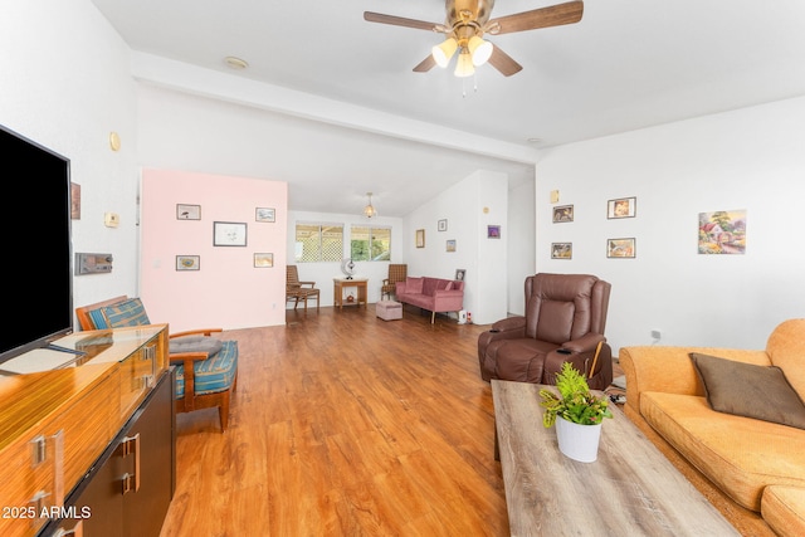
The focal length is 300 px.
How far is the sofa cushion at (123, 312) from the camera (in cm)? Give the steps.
Opposite edges: (102, 312), (146, 312)
Real size ≈ 28.2 cm
Apparent size = 146 - 102 = 44 px
Depth = focal length * real size / apparent size = 300 * 28.2 / 44 = 192.3 cm
